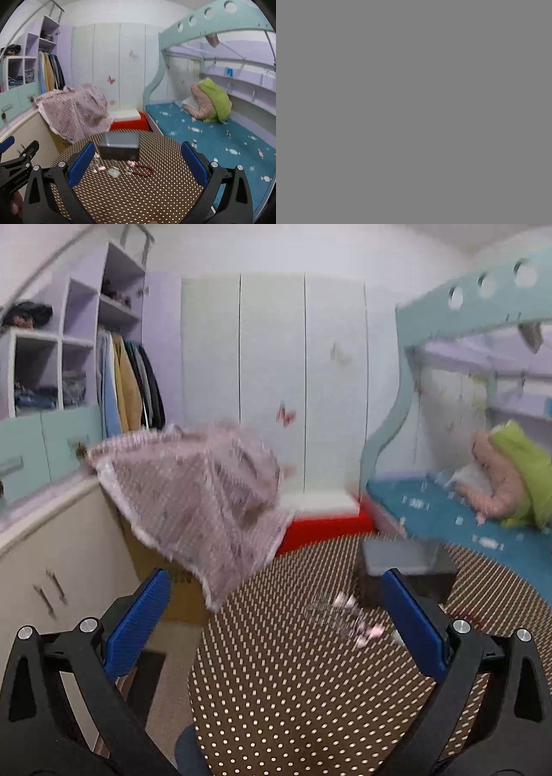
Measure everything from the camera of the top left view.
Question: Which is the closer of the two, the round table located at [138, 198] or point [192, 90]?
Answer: It looks like the round table located at [138, 198] is nearer.

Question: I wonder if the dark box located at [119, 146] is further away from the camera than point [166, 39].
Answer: no

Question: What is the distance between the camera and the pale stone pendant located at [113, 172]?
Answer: Around 29.4 cm.

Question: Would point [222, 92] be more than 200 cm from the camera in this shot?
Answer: no

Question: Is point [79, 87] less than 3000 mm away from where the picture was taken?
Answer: yes

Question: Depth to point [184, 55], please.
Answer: Estimated at 153.0 cm.

